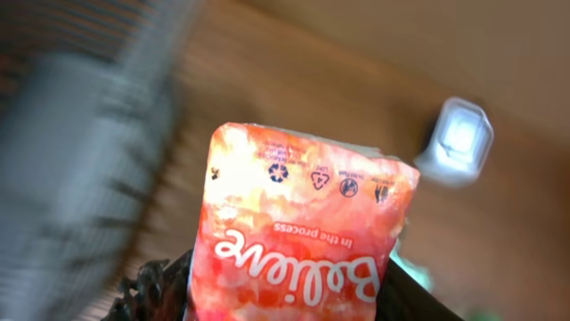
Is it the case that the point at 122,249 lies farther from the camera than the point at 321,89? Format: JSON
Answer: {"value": false}
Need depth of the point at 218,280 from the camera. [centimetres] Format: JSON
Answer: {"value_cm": 6.7}
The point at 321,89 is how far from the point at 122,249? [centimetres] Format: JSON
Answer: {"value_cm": 43.8}
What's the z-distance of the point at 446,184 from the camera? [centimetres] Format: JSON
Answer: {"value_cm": 57.2}
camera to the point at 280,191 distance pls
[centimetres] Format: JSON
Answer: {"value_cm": 6.9}
